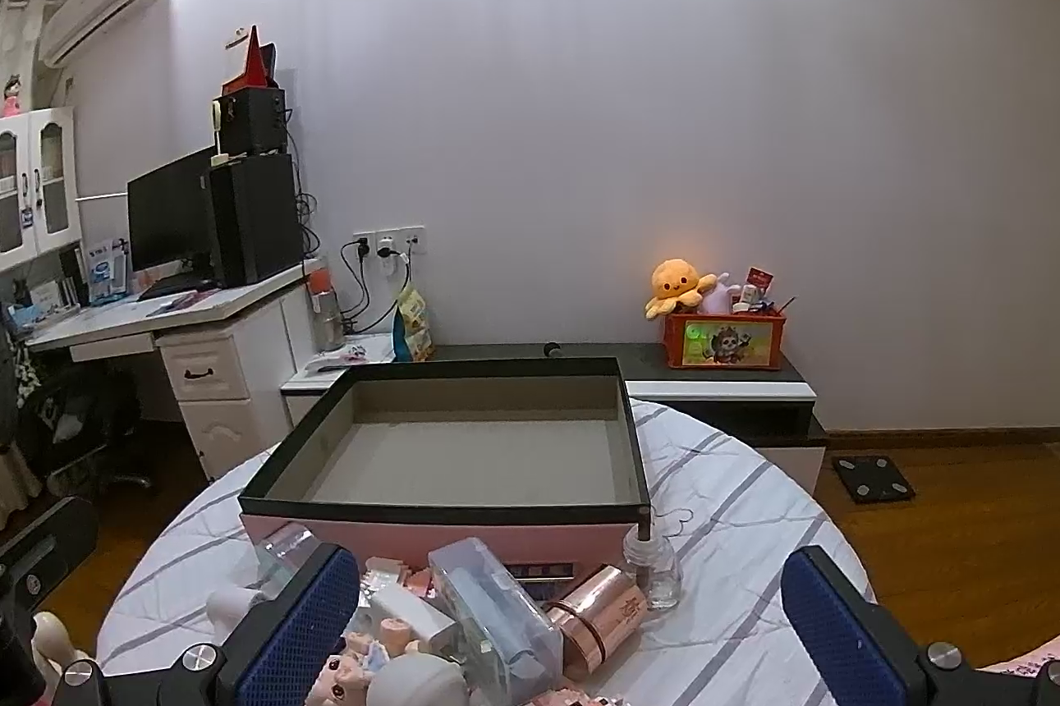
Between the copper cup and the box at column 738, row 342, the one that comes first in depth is the copper cup.
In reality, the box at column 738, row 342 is 5.7 inches wide.
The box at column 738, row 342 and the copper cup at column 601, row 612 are 48.0 inches apart.
